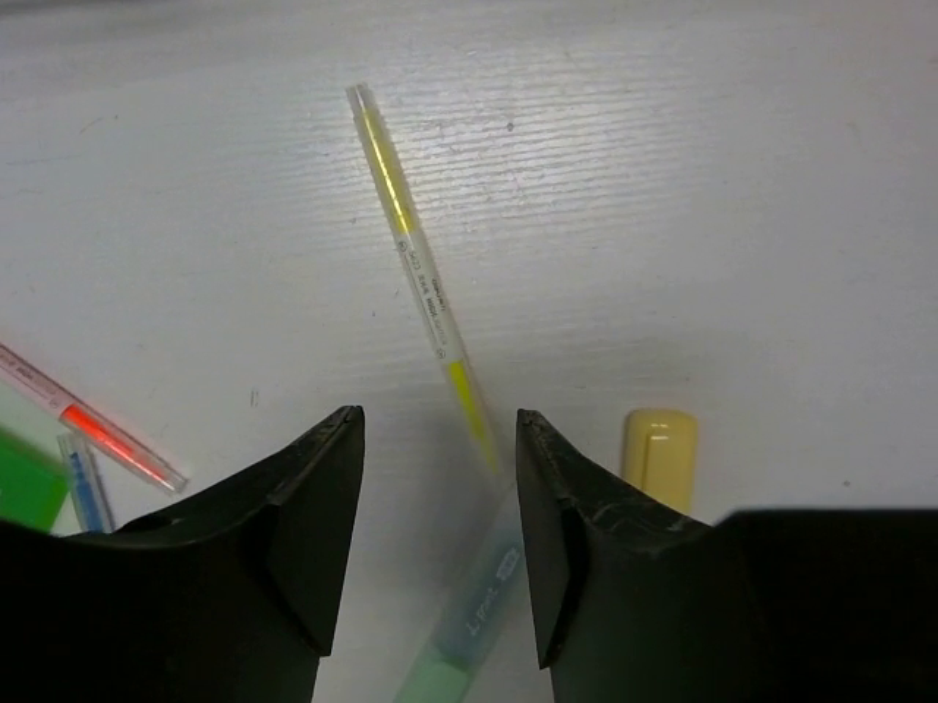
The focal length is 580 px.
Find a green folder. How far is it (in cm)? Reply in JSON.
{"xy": [34, 486], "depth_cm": 22.9}
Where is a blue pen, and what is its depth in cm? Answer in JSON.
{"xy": [93, 511], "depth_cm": 23.0}
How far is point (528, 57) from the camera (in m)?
0.197
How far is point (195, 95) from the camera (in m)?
0.206
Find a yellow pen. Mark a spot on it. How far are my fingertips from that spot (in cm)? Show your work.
Where the fingertips would meet: pixel (437, 421), depth ≈ 14.9 cm
Yellow pen: pixel (412, 245), depth ≈ 20.9 cm
Ahead = object depth - fingertip depth = 20.9 - 14.9 = 6.0 cm
Right of the fingertips ≈ -1.1 cm
Down from the fingertips ≈ -5.7 cm
Distance = sqrt(ahead^2 + right^2 + down^2) = sqrt(6.0^2 + (-1.1)^2 + (-5.7)^2) = 8.3 cm
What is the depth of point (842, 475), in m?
0.211
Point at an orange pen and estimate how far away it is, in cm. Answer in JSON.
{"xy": [24, 377], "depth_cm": 22.4}
